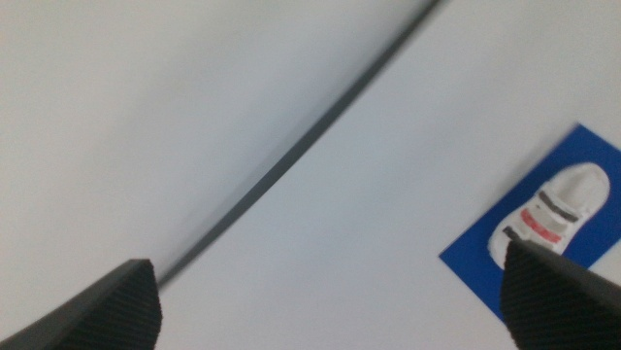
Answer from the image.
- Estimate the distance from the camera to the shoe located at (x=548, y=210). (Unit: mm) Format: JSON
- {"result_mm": 422}
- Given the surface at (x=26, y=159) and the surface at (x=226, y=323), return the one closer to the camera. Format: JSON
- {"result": "surface at (x=26, y=159)"}
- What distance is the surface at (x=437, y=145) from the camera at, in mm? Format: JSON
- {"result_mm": 530}
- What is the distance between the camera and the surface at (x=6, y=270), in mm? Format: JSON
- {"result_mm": 515}
